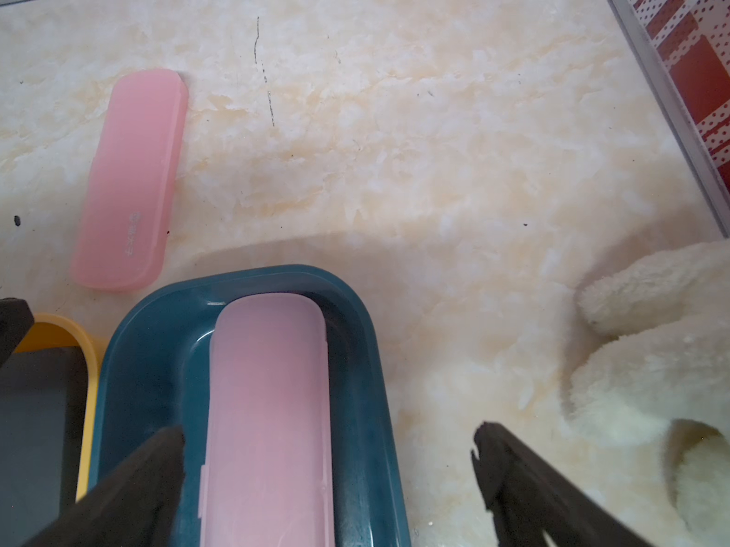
how far should the hand go to the side and up or down to be in front of the pink case near <265, 483>
(in cm) No need to be exact. Don't use digits.
=> left four centimetres / down ten centimetres
After going 4 centimetres forward, am I still short of the pink case near <265, 483>?
=> yes
